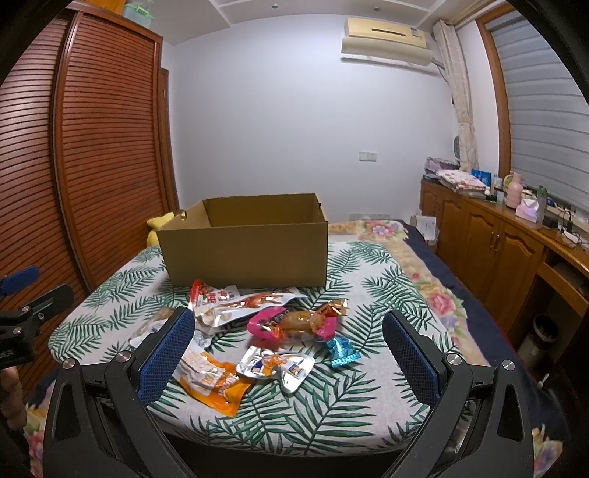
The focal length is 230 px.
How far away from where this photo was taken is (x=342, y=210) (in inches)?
86.02

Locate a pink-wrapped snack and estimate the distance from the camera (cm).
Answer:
(294,324), 27.8 cm

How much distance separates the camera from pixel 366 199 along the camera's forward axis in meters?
2.115

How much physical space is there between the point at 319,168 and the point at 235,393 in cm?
205.5

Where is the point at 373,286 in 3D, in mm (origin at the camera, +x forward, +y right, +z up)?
(390, 155, -78)

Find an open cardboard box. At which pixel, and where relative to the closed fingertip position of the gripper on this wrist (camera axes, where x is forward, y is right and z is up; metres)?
[244, 253], offset (0.243, -0.074, 0.020)

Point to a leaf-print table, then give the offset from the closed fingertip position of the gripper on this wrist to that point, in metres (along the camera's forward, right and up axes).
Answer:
[368,294], offset (0.239, 0.136, -0.051)

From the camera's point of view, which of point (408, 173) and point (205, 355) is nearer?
point (205, 355)

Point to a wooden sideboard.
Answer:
[496, 239]

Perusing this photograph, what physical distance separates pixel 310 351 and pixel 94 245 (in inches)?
37.11

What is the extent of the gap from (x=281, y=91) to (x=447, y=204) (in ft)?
5.775

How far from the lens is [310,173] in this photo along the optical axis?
206.0 cm

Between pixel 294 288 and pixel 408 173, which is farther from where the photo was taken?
pixel 408 173

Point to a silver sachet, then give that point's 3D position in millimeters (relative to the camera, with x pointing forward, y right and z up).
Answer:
(276, 366), at (228, -13, -137)

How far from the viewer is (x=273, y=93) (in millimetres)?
1760

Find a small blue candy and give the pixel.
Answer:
(342,350)

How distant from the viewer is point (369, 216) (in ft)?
7.172

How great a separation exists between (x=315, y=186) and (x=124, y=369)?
2.159m

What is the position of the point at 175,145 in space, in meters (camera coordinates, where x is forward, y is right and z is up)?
(2.011, -1.191, 1.036)

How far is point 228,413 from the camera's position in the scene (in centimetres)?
18.2

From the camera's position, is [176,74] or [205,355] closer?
[205,355]

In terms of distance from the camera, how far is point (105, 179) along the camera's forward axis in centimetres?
72.9

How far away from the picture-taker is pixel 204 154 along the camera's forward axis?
6.710ft
